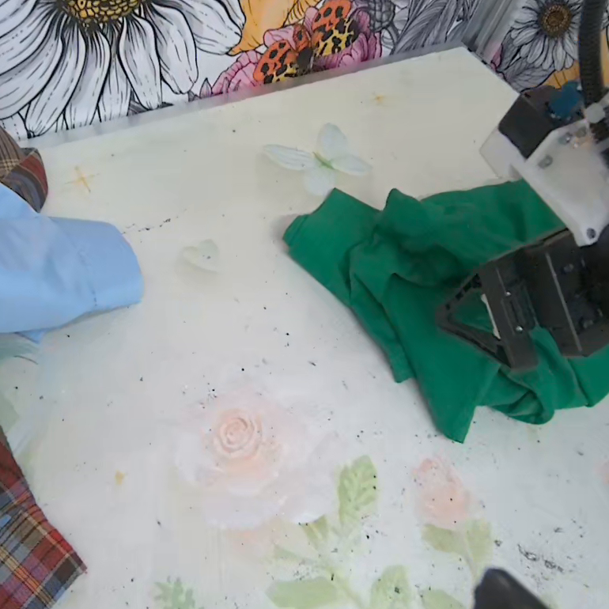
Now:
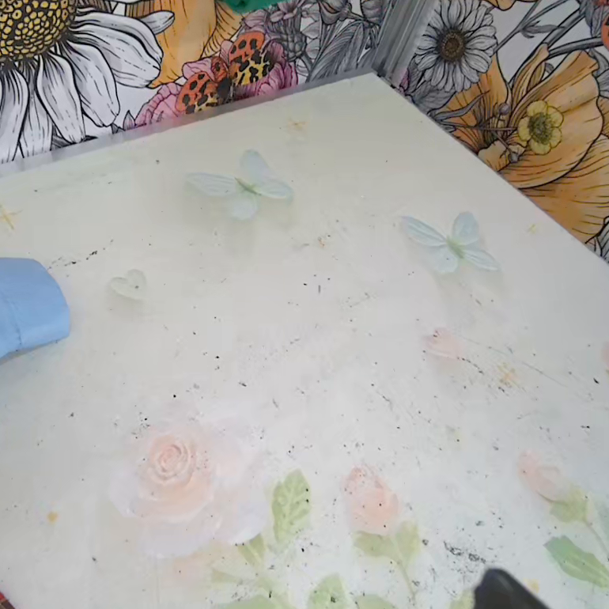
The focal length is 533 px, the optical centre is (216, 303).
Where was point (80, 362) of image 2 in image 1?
[151, 328]
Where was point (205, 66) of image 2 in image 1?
[287, 34]
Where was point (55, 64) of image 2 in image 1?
[138, 27]
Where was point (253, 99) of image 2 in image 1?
[334, 71]
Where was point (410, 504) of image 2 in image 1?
[483, 502]
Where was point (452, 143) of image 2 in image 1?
hidden
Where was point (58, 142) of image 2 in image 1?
[135, 108]
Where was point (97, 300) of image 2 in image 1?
[169, 268]
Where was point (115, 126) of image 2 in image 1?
[191, 93]
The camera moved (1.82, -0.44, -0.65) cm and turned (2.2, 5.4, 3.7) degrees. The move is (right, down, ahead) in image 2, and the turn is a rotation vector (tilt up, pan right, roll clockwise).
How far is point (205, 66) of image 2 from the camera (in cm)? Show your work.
In image 1: (287, 34)
Lens distortion: small, but non-square pixels can throw off triangulation
Estimated depth ≈ 64.4 cm
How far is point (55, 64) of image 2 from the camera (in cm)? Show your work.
In image 1: (138, 27)
Lens distortion: small, but non-square pixels can throw off triangulation
Estimated depth ≈ 52.6 cm
